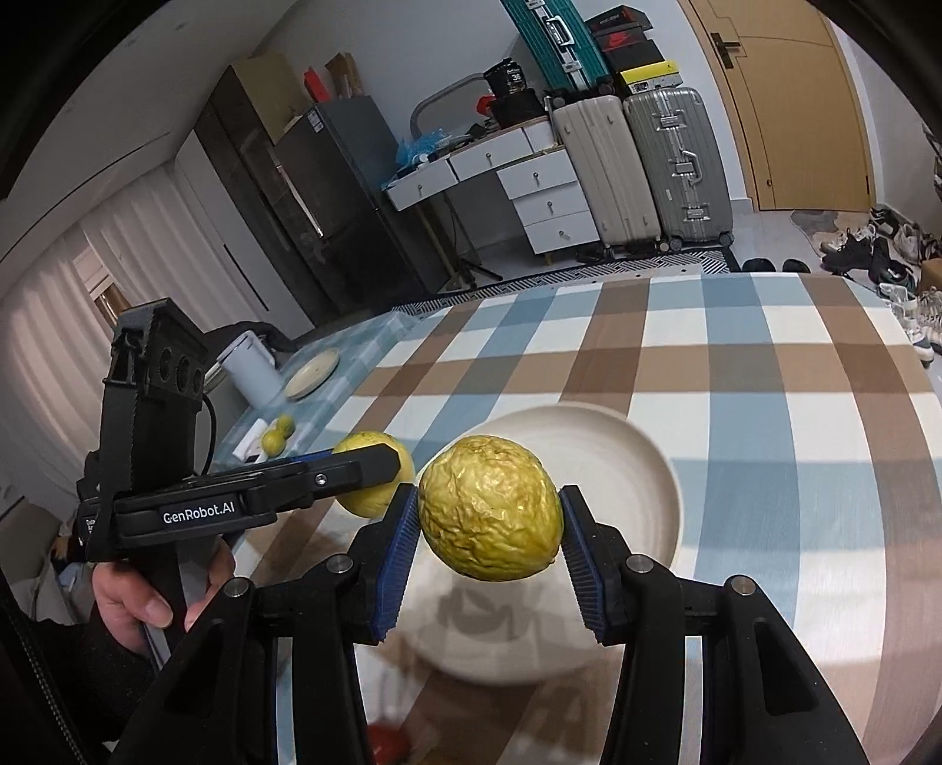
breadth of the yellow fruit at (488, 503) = 0.042 m.
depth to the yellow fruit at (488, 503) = 0.093 m.
